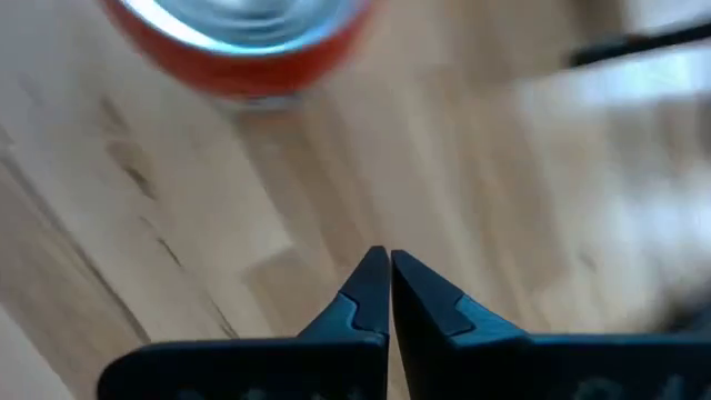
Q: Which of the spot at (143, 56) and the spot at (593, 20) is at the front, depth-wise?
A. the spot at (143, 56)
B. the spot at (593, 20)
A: A
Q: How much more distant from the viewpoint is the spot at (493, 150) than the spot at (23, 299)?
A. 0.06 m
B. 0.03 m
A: A
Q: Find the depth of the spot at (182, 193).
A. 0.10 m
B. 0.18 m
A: B
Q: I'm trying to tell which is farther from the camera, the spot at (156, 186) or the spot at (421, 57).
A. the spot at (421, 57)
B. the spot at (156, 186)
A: A
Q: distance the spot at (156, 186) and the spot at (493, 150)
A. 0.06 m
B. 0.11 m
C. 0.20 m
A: C
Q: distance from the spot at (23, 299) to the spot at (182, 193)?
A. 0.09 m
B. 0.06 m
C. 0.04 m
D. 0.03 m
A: A
